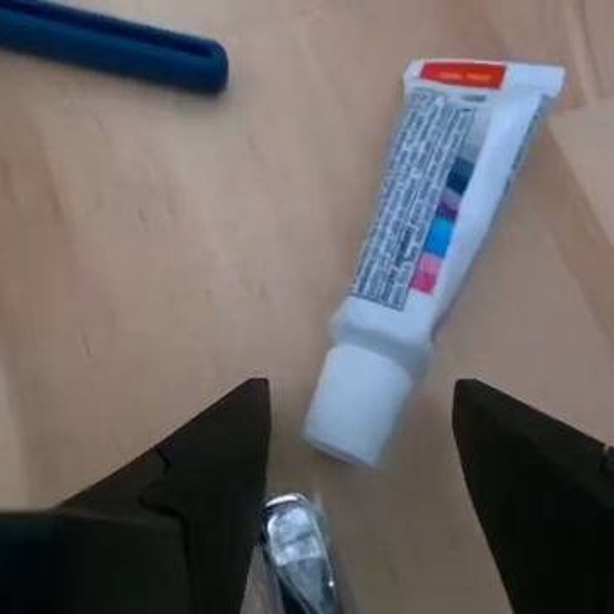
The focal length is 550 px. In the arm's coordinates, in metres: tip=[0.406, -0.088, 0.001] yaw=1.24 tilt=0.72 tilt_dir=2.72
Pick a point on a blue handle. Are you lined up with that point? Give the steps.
Blue handle: at (36, 34)
Spot straight below the gripper: (366, 408)
Offset right in the picture ≈ -0.074 m
Offset up in the picture ≈ 0.080 m
Picture right, in the arm's axes = (cos(yaw), sin(yaw)) = (cos(1.24), sin(1.24)) = (0.325, 0.946)
Picture up, in the arm's axes = (-sin(yaw), cos(yaw)) = (-0.946, 0.325)
Move = offset right × picture right + offset up × picture up = -0.074 × (0.325, 0.946) + 0.080 × (-0.946, 0.325) = (-0.100, -0.044) m
New position = tip + move = (0.406, -0.088) + (-0.100, -0.044) = (0.306, -0.132) m
Distance to move = √((-0.100)² + (-0.044)²) = 0.109 m
Lined up (within 0.02 m)? 0.109 ≥ 0.02, so no
